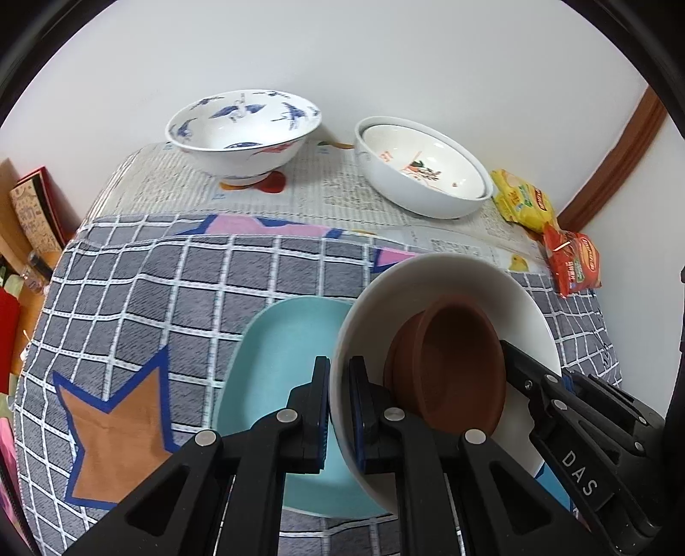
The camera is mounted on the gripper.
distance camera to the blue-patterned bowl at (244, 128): 29.6 cm
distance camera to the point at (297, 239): 23.6 cm
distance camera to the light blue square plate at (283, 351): 18.6 cm
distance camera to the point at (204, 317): 19.4 cm
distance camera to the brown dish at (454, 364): 12.5 cm
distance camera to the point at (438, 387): 12.2 cm
